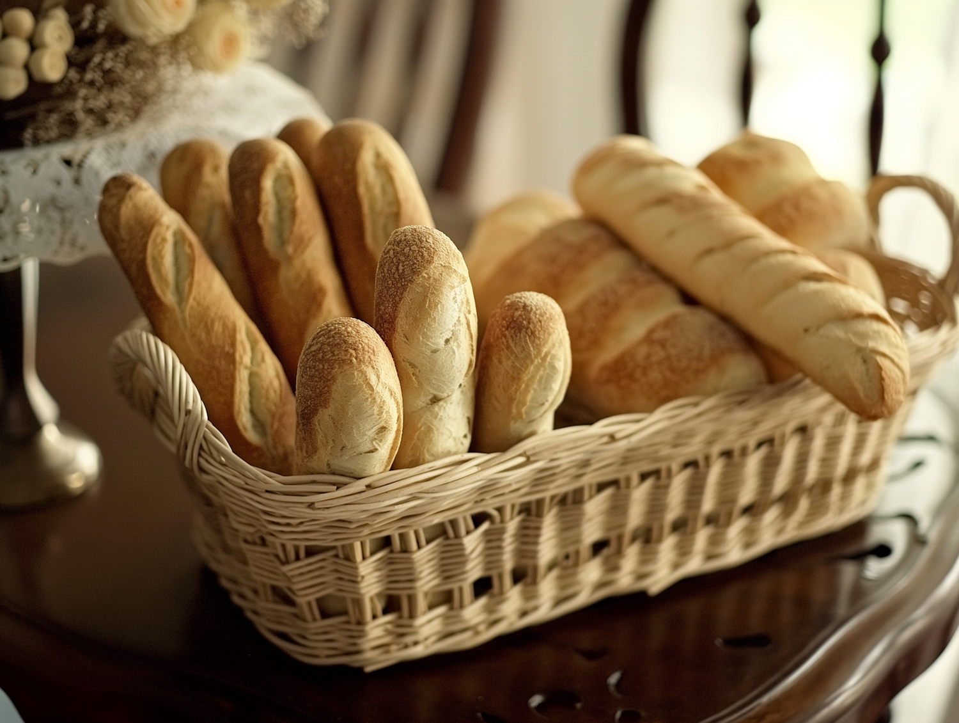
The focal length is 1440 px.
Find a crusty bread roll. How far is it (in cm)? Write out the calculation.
Location: (749, 274)
Edges: (591, 155), (904, 389)
Span in the image = sqrt((904 - 591)^2 + (389 - 155)^2) = 391 px
True span ≈ 27.0 cm
Depth = focal length * true span / span in the image = 1440 * 27.0 / 391 = 99.4 cm
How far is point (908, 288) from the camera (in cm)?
113.6
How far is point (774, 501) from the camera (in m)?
1.02
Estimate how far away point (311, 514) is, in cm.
81.6
